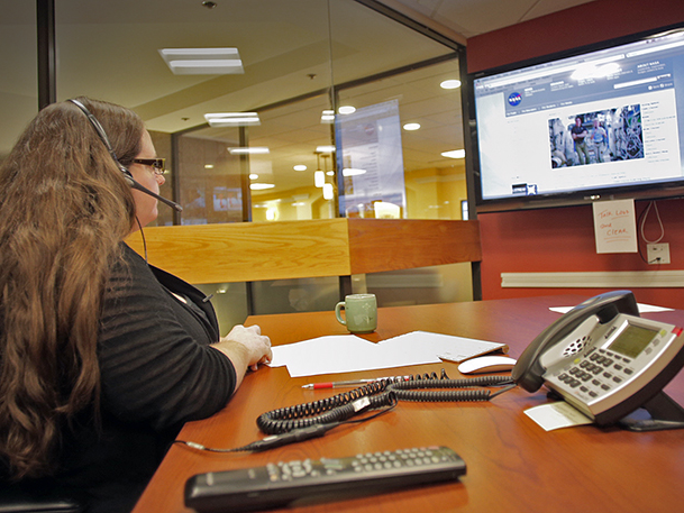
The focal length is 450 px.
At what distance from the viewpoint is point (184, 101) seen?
2.90 metres

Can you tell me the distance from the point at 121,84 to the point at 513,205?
2415 millimetres

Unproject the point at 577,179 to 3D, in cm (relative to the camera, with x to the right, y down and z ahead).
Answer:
(123, -40, 226)

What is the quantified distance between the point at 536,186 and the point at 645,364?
211 cm

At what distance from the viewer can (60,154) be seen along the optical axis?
742 mm

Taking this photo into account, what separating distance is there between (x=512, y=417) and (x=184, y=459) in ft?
1.30

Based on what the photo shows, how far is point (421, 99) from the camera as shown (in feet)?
9.93

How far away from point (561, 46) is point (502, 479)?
9.27 feet

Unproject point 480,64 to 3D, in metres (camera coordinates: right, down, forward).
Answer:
(0.91, -1.26, 2.89)

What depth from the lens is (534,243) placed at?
271cm

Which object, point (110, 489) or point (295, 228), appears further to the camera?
point (295, 228)

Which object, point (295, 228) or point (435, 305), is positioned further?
point (295, 228)

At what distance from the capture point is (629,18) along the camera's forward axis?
7.70ft

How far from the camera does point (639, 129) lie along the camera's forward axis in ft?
6.84

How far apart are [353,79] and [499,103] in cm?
89

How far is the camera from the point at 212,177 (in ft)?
9.94

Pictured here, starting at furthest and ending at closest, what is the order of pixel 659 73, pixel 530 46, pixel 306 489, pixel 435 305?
1. pixel 530 46
2. pixel 659 73
3. pixel 435 305
4. pixel 306 489

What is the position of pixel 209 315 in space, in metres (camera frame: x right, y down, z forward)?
(-0.30, 0.13, 1.04)

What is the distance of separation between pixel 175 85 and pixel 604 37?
2536 mm

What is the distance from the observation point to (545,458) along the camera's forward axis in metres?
0.45

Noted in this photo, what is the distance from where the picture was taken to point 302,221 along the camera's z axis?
82.4 inches

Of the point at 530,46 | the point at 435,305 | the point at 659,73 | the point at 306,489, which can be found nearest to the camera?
the point at 306,489

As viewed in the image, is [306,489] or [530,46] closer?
[306,489]
